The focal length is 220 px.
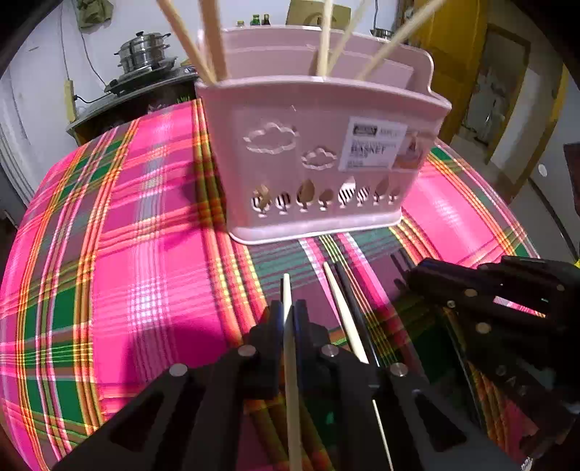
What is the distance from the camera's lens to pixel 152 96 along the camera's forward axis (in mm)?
725

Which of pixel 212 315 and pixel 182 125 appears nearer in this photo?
pixel 212 315

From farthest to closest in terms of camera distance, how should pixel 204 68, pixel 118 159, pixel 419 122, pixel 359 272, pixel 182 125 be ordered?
pixel 182 125, pixel 118 159, pixel 359 272, pixel 419 122, pixel 204 68

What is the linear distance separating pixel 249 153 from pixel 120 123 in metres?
1.23

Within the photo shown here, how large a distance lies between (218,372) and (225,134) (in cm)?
9.9

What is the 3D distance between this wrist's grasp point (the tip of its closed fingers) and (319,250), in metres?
0.05

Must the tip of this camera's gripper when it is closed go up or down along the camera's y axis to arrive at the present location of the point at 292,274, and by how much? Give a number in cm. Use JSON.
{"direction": "up", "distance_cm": 1.9}

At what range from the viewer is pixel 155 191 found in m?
0.19

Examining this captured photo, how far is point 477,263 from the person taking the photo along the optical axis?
0.15 metres

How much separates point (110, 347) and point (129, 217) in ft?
0.39

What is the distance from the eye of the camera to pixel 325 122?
3.64 inches

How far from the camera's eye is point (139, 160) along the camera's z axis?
22.3cm

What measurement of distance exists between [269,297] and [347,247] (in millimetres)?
66

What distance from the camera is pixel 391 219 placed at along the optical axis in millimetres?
166

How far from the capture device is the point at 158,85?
0.62 metres

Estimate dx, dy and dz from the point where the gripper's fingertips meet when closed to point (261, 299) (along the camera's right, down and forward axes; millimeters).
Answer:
(-15, -5, 2)

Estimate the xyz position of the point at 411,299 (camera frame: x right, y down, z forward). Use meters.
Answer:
(0.086, 0.034, 0.133)

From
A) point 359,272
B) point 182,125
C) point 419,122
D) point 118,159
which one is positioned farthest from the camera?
point 182,125

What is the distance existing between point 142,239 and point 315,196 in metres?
0.14

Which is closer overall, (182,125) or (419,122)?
(419,122)

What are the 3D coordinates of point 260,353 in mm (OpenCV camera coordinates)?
(-10, 41, 81)

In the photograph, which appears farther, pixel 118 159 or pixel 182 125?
pixel 182 125

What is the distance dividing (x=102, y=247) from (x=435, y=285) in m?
0.25

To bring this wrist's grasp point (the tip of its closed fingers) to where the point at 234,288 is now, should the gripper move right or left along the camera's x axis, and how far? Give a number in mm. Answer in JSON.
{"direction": "left", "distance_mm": 32}

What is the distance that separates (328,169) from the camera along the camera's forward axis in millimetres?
119

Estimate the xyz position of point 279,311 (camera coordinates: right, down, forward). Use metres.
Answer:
(-0.004, 0.032, 0.109)

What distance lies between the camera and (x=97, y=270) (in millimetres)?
135
